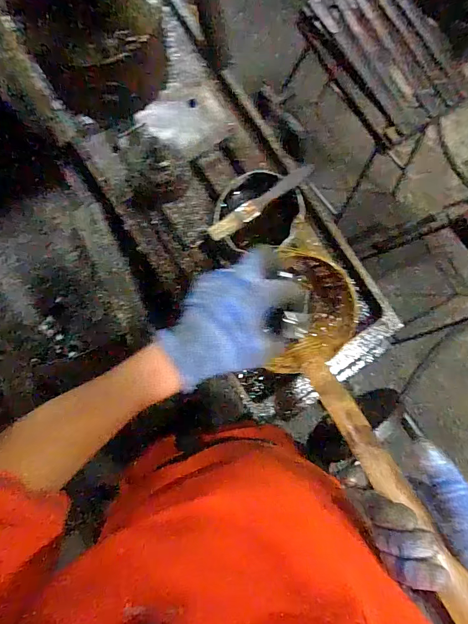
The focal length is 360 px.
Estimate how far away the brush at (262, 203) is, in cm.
43.8
